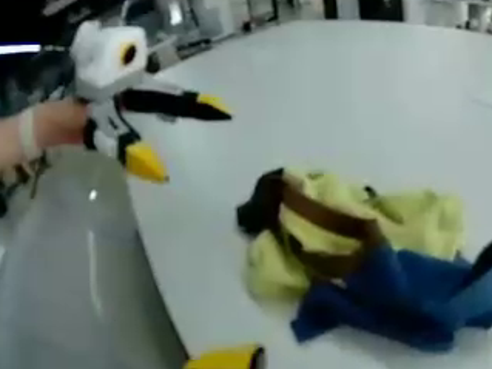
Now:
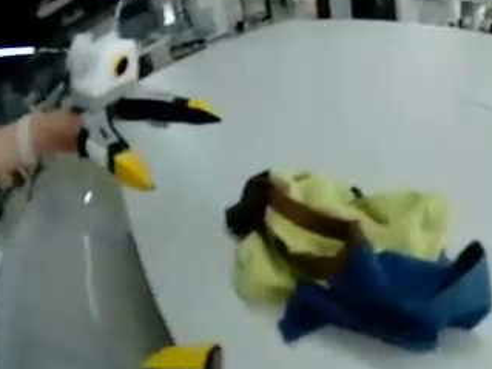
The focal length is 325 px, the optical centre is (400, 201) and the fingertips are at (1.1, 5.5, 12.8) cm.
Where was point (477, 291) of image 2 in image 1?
out of view
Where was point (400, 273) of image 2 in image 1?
[419, 273]
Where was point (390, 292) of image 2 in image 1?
[410, 292]
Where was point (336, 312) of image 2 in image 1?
[352, 312]
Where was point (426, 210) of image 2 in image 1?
[442, 210]
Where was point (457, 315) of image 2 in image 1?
[475, 315]
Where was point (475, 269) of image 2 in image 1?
out of view
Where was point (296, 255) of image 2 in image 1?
[311, 254]
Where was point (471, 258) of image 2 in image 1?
[491, 258]
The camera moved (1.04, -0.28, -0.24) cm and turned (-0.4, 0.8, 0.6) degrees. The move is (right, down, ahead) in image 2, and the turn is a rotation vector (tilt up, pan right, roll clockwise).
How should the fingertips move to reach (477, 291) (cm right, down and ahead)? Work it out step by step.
Same point in image 1: out of view, so can't triangulate
Depth ≈ 21.0 cm
Right of the camera ≈ 5.2 cm
Down from the camera ≈ 6.0 cm
Offset = (right, down, depth) − fingertips = (5.2, 6.0, 21.0) − (1.1, 5.5, 12.8) = (4.1, 0.5, 8.2) cm
If I closed now, would that point be between the fingertips? no
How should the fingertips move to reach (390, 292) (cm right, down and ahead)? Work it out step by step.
Same point in image 1: (410, 292)
Lens distortion: small
Corrected for the turn = (410, 292) rotated by (0.4, -0.8, -0.6) degrees = (406, 289)
Disparity in x = 406 − 390 = 16 px
Pixels from centre = 406 − 400 = 6 px
Depth = (focal length × move right − pixels from centre × move ahead) ÷ disparity = (325 × 1.04 − 6 × (-0.24)) ÷ 16 = (338 − (-1.44)) ÷ 16 = 339.44 ÷ 16 = 21.2 cm
Right of the camera ≈ -0.7 cm
Down from the camera ≈ 6.1 cm
Offset = (right, down, depth) − fingertips = (-0.7, 6.1, 21.2) − (1.1, 5.5, 12.8) = (-1.8, 0.6, 8.4) cm
If I closed now, would that point be between the fingertips? no
